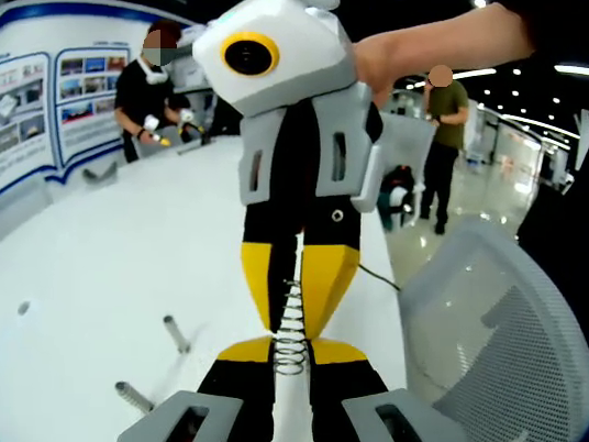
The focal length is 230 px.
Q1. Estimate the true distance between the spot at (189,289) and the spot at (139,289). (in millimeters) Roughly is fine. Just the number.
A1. 86

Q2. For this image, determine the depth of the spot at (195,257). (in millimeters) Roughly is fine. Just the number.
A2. 362

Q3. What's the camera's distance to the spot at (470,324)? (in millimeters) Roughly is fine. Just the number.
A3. 193

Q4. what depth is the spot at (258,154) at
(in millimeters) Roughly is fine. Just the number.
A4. 133

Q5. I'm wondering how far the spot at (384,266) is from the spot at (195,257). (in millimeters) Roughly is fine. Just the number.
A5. 316

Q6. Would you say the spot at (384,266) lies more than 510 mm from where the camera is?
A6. no

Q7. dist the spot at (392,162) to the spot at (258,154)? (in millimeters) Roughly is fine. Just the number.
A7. 1135

